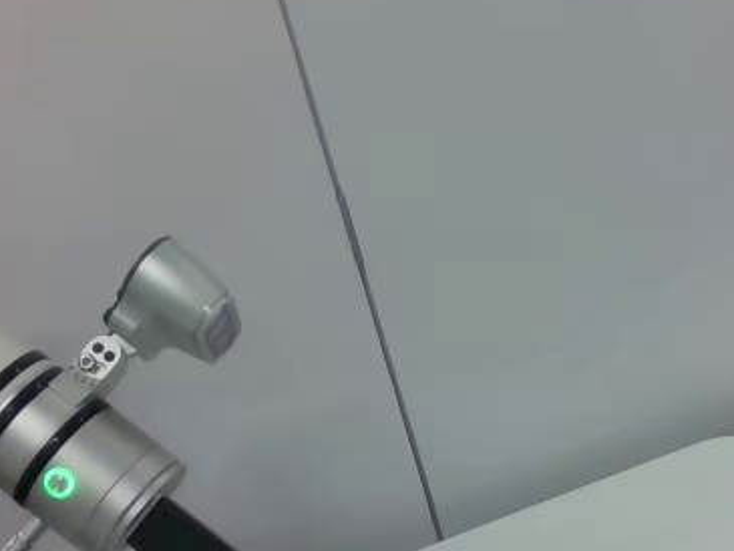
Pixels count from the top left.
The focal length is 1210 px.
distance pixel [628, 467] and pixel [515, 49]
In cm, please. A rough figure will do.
30 centimeters
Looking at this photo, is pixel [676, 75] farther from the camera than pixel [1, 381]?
Yes
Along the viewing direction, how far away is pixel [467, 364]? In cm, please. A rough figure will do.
80 centimeters
